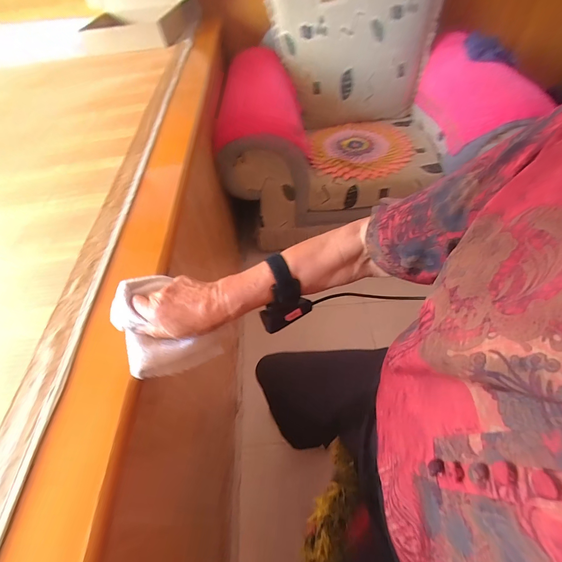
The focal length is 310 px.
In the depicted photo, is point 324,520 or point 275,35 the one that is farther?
point 275,35

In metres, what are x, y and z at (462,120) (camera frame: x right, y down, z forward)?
(0.582, -0.515, 0.992)

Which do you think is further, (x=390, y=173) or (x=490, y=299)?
(x=390, y=173)

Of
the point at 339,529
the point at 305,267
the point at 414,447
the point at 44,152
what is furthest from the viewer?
the point at 44,152

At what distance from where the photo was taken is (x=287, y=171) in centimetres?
106.1

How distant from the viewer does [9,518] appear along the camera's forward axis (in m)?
0.281

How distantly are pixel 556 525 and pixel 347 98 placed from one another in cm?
135.1

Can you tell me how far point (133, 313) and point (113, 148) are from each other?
504 millimetres

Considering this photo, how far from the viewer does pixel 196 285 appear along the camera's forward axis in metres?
0.383

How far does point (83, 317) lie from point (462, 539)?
1.477 ft

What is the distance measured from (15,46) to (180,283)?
1.403 metres

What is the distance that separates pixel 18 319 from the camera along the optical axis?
0.423 metres

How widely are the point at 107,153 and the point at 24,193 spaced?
0.603 ft

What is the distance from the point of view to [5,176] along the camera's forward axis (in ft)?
2.138

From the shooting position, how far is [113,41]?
3.167 feet

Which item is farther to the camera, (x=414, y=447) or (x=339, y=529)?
(x=339, y=529)

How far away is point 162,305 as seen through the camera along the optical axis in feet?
1.196

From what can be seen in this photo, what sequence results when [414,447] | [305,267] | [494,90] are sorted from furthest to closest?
[494,90] > [305,267] > [414,447]

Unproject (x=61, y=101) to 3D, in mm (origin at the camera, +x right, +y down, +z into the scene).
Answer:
(-627, -514, 886)

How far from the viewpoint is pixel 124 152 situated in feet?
2.188

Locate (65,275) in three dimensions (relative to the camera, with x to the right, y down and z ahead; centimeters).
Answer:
(-32.3, -0.9, 46.4)

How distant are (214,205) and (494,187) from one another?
1009mm

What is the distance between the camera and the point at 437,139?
1.089 meters
